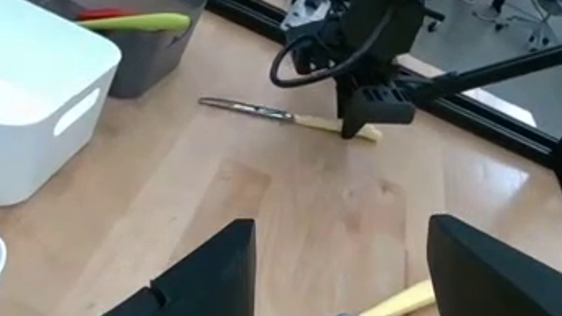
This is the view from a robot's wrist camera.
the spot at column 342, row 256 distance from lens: 44.4 centimetres
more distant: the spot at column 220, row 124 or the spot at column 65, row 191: The spot at column 220, row 124
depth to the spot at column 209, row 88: 56.8 centimetres
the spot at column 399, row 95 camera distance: 51.3 centimetres
